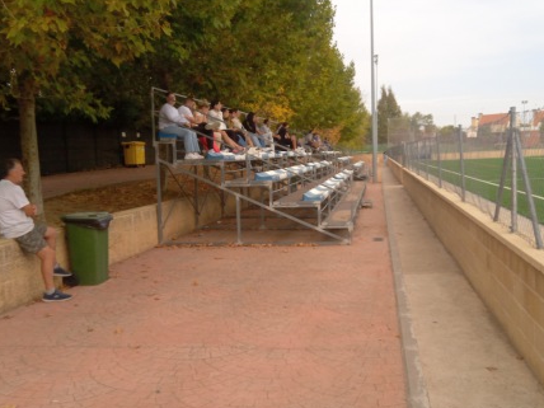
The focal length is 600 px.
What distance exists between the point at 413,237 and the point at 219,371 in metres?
8.15

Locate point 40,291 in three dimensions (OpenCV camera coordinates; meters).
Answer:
(-2.83, 1.08, 7.59)

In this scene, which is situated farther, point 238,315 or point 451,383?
point 238,315

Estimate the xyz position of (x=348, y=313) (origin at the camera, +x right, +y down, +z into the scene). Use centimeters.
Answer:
(86, 122, 665)

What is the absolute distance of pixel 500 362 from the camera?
4.95 metres

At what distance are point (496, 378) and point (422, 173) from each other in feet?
46.4

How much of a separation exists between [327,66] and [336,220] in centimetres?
2382

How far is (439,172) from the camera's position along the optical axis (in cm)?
1304

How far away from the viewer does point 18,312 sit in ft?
22.9

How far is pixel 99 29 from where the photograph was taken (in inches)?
303

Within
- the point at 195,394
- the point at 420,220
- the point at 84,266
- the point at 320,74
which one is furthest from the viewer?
the point at 320,74

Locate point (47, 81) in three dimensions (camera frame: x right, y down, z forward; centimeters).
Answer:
(-319, -174, 887)

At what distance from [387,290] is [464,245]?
1.56 metres

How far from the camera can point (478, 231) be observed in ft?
23.9

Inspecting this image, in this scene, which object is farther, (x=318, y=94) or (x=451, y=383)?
(x=318, y=94)

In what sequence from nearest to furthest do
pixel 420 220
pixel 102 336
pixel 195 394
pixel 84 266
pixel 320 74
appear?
1. pixel 195 394
2. pixel 102 336
3. pixel 84 266
4. pixel 420 220
5. pixel 320 74

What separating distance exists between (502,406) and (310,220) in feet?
37.0

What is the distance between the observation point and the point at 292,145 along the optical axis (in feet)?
70.0

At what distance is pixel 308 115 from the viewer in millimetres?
36388

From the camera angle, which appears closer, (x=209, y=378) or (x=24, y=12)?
(x=209, y=378)

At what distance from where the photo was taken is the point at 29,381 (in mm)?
4917

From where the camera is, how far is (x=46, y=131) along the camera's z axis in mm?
21239

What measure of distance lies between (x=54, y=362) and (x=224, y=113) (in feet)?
34.2
